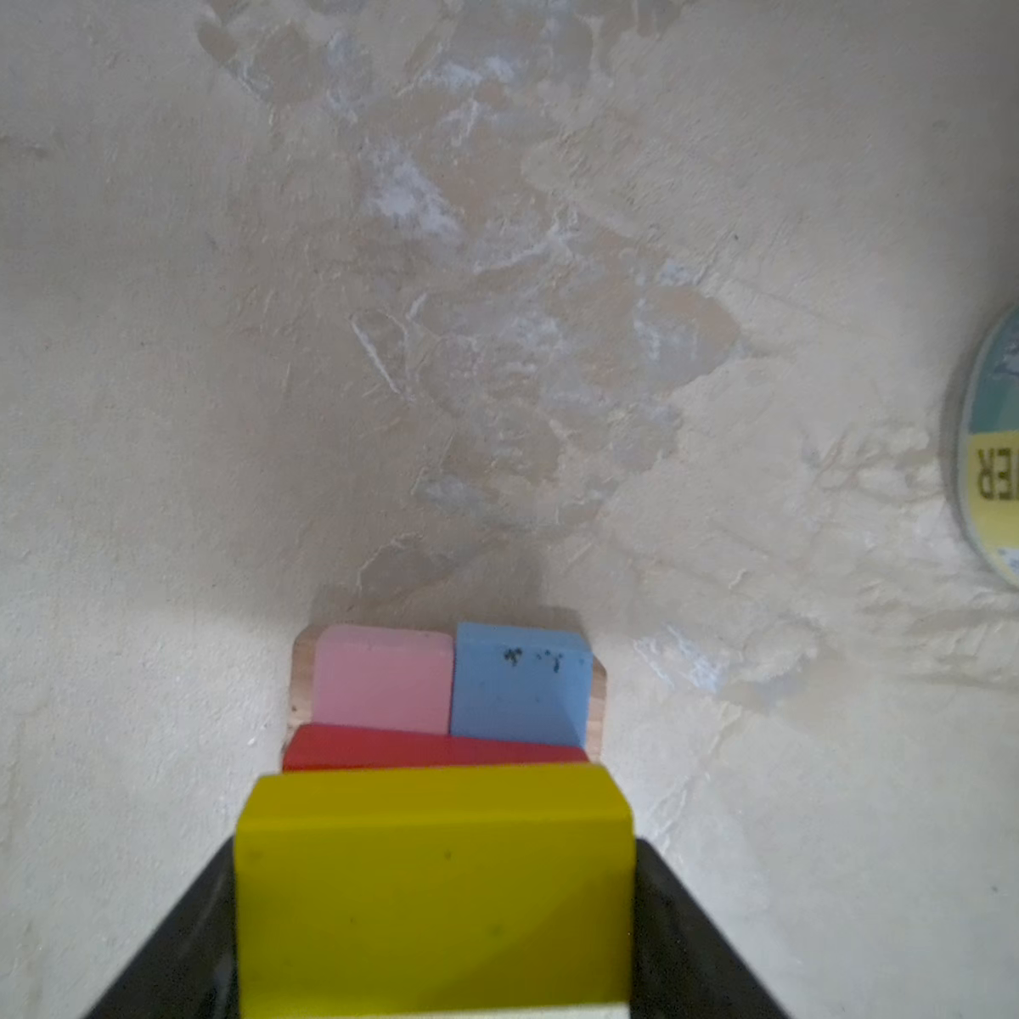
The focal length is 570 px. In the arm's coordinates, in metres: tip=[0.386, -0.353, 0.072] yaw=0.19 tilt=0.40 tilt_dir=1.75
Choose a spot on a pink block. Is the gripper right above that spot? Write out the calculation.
Pink block: pixel (382, 673)
Spot straight below the gripper: (434, 822)
Gap right in the picture ≈ -0.011 m
Gap up in the picture ≈ 0.013 m
Picture right, in the arm's axes = (cos(yaw), sin(yaw)) = (cos(0.19), sin(0.19)) = (0.982, 0.189)
Picture up, in the arm's axes = (-sin(yaw), cos(yaw)) = (-0.189, 0.982)
Move = gap right × picture right + gap up × picture up = -0.011 × (0.982, 0.189) + 0.013 × (-0.189, 0.982) = (-0.013, 0.011) m
Goal = tip + move = (0.386, -0.353) + (-0.013, 0.011) = (0.373, -0.342) m
Length of the move = √((-0.013)² + 0.011²) = 0.017 m
Lined up (within 0.02 m)? 0.017 < 0.02, so yes
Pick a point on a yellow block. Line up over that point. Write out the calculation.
Yellow block: pixel (439, 889)
Spot straight below the gripper: (434, 822)
Gap right in the picture ≈ 0.000 m
Gap up in the picture ≈ -0.004 m
Picture right, in the arm's axes = (cos(yaw), sin(yaw)) = (cos(0.19), sin(0.19)) = (0.982, 0.189)
Picture up, in the arm's axes = (-sin(yaw), cos(yaw)) = (-0.189, 0.982)
Move = gap right × picture right + gap up × picture up = 0.000 × (0.982, 0.189) + (-0.004) × (-0.189, 0.982) = (0.001, -0.004) m
Goal = tip + move = (0.386, -0.353) + (0.001, -0.004) = (0.387, -0.357) m
Length of the move = √(0.001² + (-0.004)²) = 0.004 m
Already lined up (within 0.02 m)? 0.004 < 0.02, so yes
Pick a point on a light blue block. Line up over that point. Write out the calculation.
Light blue block: pixel (524, 673)
Spot straight below the gripper: (434, 822)
Gap right in the picture ≈ 0.019 m
Gap up in the picture ≈ 0.014 m
Picture right, in the arm's axes = (cos(yaw), sin(yaw)) = (cos(0.19), sin(0.19)) = (0.982, 0.189)
Picture up, in the arm's axes = (-sin(yaw), cos(yaw)) = (-0.189, 0.982)
Move = gap right × picture right + gap up × picture up = 0.019 × (0.982, 0.189) + 0.014 × (-0.189, 0.982) = (0.016, 0.017) m
Goal = tip + move = (0.386, -0.353) + (0.016, 0.017) = (0.402, -0.336) m
Length of the move = √(0.016² + 0.017²) = 0.023 m
Already lined up (within 0.02 m)? 0.023 ≥ 0.02, so no
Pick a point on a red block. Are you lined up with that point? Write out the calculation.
Red block: pixel (326, 748)
Spot straight below the gripper: (434, 822)
Gap right in the picture ≈ -0.021 m
Gap up in the picture ≈ 0.004 m
Picture right, in the arm's axes = (cos(yaw), sin(yaw)) = (cos(0.19), sin(0.19)) = (0.982, 0.189)
Picture up, in the arm's axes = (-sin(yaw), cos(yaw)) = (-0.189, 0.982)
Move = gap right × picture right + gap up × picture up = -0.021 × (0.982, 0.189) + 0.004 × (-0.189, 0.982) = (-0.021, 0.000) m
Goal = tip + move = (0.386, -0.353) + (-0.021, 0.000) = (0.365, -0.353) m
Length of the move = √((-0.021)² + 0.000²) = 0.021 m
Lined up (within 0.02 m)? 0.021 ≥ 0.02, so no
